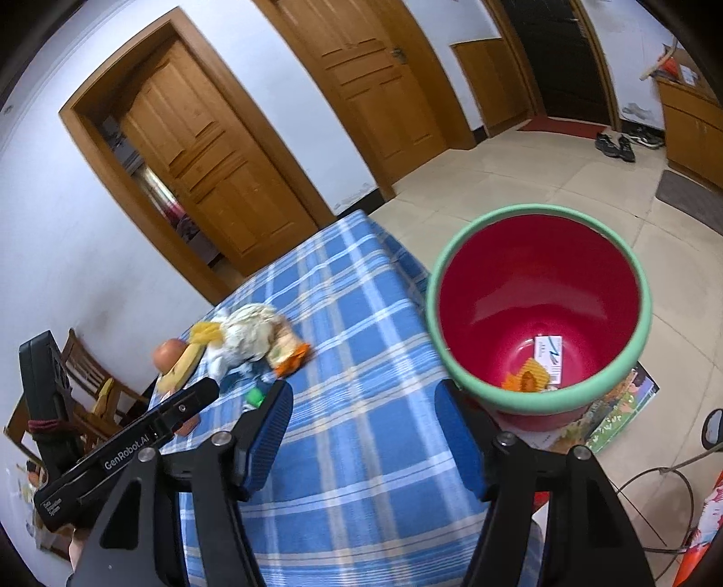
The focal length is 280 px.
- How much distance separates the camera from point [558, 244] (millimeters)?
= 280
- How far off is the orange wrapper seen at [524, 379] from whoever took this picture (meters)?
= 0.357
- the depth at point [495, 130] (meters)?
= 1.788
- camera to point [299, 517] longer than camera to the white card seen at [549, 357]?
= No.
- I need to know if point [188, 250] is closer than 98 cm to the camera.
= No.
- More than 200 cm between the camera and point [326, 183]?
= No.
